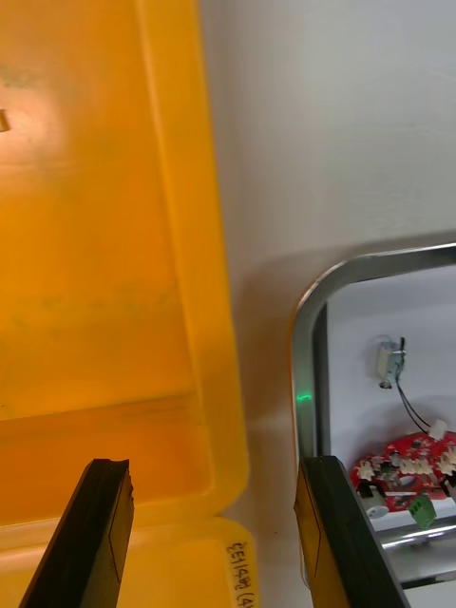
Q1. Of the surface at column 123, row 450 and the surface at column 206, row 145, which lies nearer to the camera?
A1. surface at column 206, row 145

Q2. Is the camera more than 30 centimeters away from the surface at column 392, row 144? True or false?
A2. False

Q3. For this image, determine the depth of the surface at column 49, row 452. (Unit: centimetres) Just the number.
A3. 19.1

